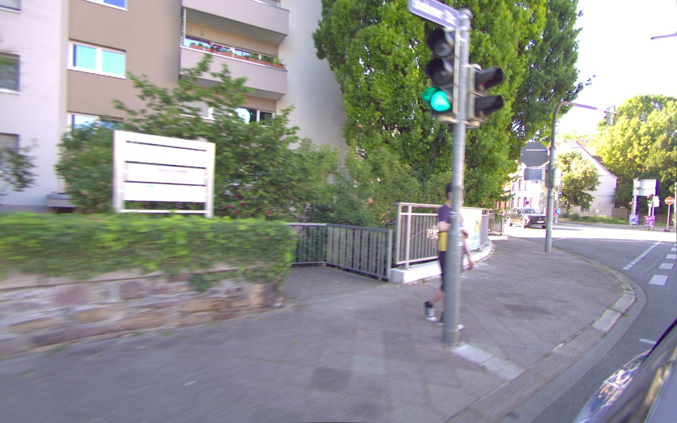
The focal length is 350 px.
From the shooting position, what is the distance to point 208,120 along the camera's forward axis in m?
6.49

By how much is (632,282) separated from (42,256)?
31.1ft

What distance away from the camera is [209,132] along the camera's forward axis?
619 cm

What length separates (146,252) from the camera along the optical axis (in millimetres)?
3380

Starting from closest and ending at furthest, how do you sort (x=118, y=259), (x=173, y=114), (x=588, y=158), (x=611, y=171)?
(x=118, y=259)
(x=173, y=114)
(x=588, y=158)
(x=611, y=171)

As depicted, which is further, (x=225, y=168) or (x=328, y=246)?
(x=328, y=246)

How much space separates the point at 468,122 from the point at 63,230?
3958 mm

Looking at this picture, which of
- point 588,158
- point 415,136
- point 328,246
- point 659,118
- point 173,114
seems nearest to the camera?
point 173,114

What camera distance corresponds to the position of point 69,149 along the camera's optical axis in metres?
6.04

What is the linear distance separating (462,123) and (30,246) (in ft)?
13.2

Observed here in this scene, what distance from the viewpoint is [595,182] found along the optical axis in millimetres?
45685

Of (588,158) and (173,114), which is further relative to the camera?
(588,158)

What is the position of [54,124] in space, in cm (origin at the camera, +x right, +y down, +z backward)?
(-1032, -295, -1290)

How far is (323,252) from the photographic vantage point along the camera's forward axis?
7.56 m

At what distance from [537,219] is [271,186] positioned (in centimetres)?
2592

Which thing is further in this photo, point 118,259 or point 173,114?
point 173,114

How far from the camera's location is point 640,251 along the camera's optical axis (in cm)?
1254

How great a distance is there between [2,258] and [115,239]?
77 cm

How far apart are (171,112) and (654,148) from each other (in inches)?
2624

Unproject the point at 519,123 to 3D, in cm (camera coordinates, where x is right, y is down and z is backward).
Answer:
(800, -347, -1513)

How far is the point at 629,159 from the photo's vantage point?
5362 cm

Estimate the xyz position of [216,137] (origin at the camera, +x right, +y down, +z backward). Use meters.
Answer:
(-2.14, -1.23, -6.38)

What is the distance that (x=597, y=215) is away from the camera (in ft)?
156
